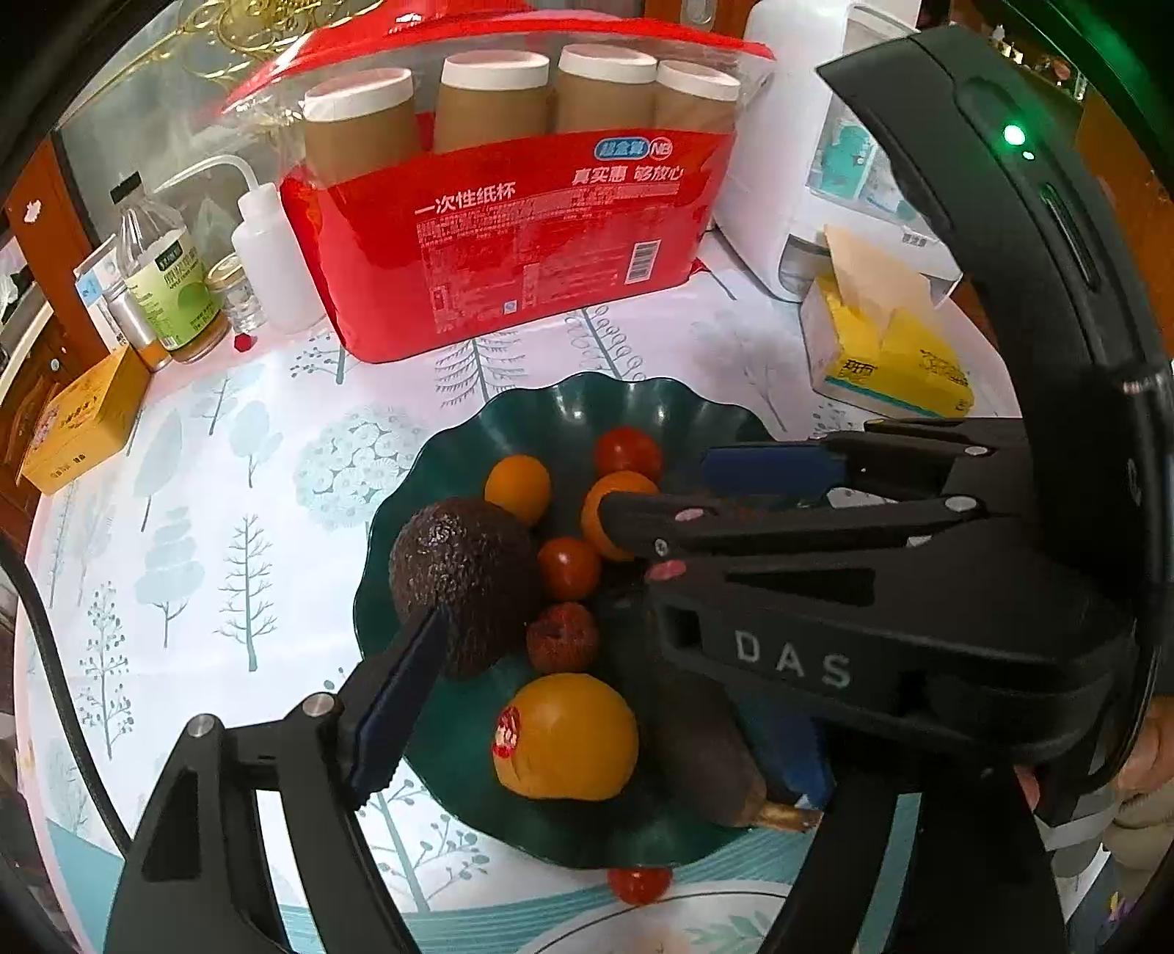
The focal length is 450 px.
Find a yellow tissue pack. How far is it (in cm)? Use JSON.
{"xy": [878, 356], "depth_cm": 24.7}
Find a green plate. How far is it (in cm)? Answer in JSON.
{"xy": [642, 826], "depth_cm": 14.6}
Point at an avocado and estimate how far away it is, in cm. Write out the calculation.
Location: (462, 555)
Edges: (426, 506), (508, 653)
Size in pixels = √((508 - 426)² + (653 - 506)²) = 168 px
Actual size ≈ 6.5 cm
Distance from the camera = focal length × actual size / size in pixels = 450 × 6.5 / 168 = 17.4 cm
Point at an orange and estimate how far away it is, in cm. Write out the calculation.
Location: (519, 481)
Edges: (493, 469), (549, 502)
Size in pixels = √((549 - 493)² + (502 - 469)²) = 65 px
Actual size ≈ 3.1 cm
Distance from the camera = focal length × actual size / size in pixels = 450 × 3.1 / 65 = 21.5 cm
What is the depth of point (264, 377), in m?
0.28
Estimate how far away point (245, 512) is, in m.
0.22
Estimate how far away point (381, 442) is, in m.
0.25
